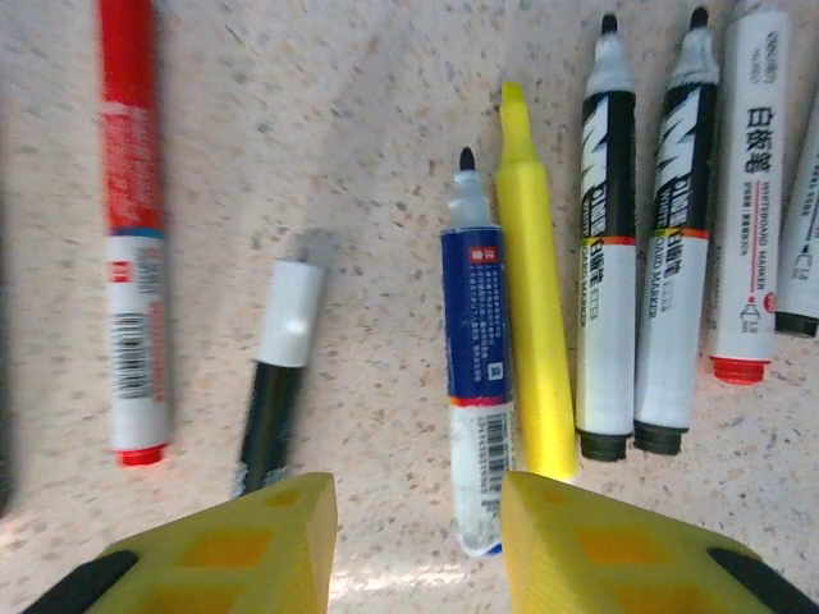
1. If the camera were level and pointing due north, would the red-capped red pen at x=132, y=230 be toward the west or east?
West
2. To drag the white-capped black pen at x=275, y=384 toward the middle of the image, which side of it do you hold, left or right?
Right
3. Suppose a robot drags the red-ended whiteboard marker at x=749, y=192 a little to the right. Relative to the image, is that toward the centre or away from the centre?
Away from the centre
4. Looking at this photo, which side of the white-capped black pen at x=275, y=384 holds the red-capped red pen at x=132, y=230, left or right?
Left
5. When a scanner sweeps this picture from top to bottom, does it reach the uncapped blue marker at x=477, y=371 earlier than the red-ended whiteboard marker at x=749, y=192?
No
